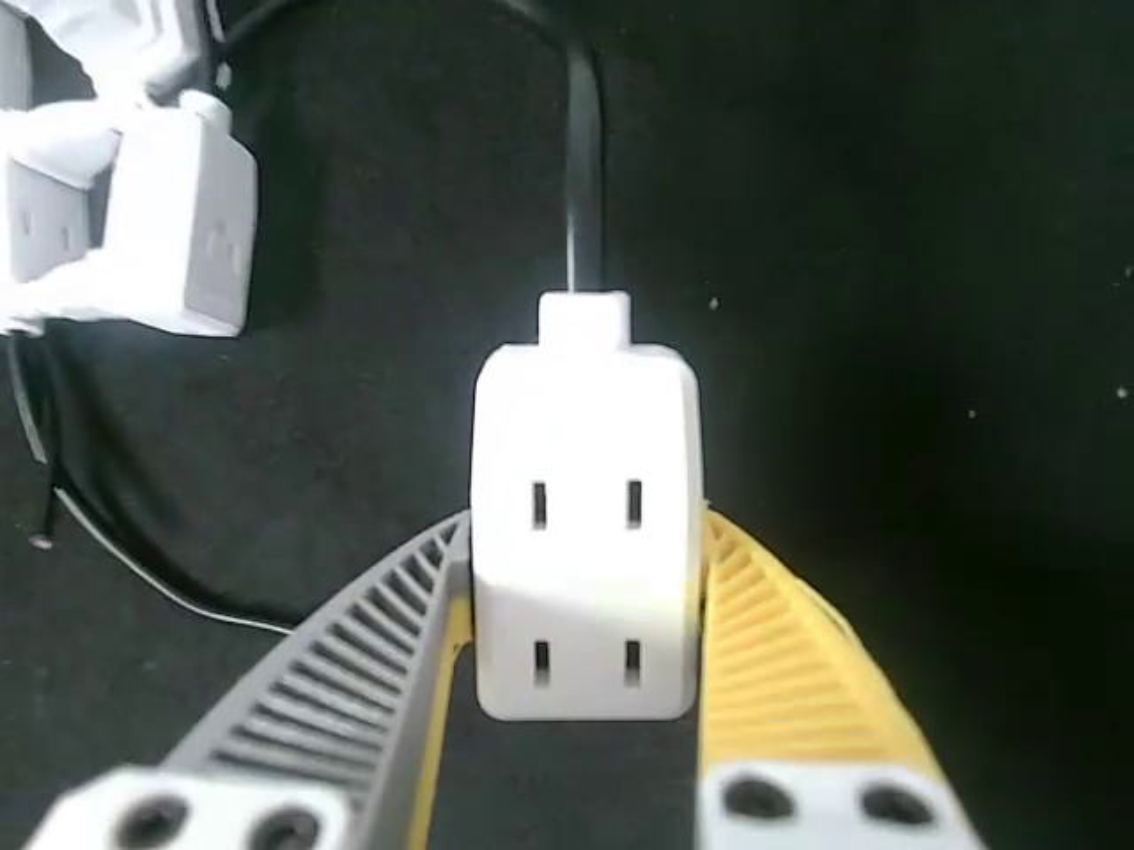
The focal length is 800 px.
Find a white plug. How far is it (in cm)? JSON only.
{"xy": [589, 487], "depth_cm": 10.9}
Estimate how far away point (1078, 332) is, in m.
0.151
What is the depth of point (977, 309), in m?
0.157
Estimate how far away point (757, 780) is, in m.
0.075
